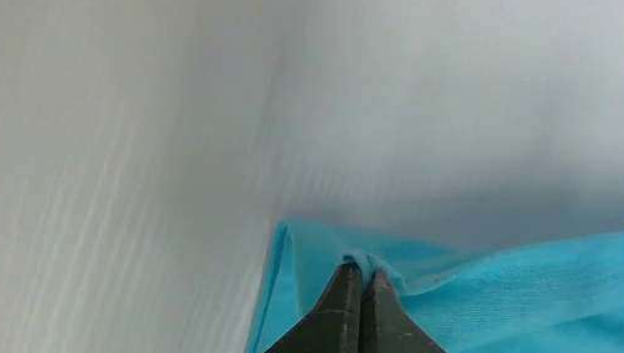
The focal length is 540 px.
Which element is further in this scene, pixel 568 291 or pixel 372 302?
pixel 568 291

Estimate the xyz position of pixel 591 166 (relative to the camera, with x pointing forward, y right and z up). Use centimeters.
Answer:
(22.2, 12.1, 0.4)

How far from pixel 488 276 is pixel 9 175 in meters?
0.180

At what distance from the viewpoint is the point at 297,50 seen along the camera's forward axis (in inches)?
8.13

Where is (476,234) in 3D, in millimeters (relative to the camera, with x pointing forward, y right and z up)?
(216, 68, -24)

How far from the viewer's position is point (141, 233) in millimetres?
202

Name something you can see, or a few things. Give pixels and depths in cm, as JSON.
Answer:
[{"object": "turquoise-blue t-shirt", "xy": [619, 302], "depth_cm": 22.1}]

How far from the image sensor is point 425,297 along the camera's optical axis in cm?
20.4

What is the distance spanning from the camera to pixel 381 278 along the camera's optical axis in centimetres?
13.3

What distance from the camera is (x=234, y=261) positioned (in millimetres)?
206

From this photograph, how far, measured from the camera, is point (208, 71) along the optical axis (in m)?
0.203

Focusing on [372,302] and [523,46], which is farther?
[523,46]

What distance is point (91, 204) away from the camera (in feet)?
0.655

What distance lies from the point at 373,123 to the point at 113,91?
96 mm

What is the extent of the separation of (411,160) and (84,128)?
0.121 m

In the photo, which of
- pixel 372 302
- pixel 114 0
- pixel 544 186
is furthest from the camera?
pixel 544 186

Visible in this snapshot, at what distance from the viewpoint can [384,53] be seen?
0.210 m

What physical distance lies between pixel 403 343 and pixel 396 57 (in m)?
0.144
